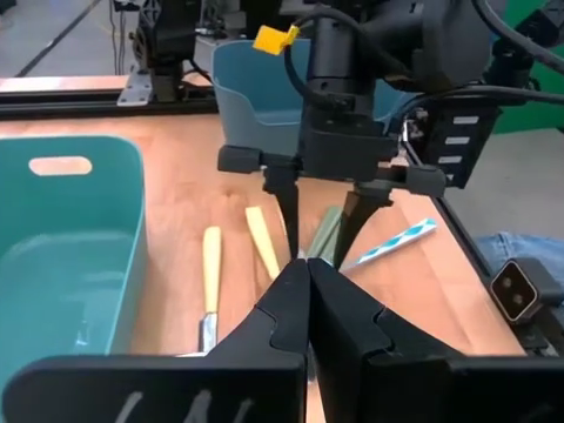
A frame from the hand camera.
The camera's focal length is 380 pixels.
the pale yellow handle located at (x=212, y=236) separation from fingertips ... 318 mm
lateral correction for the green bin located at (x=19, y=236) ... Left: 278 mm
fingers to the green bin forward along the gripper's axis ... 275 mm
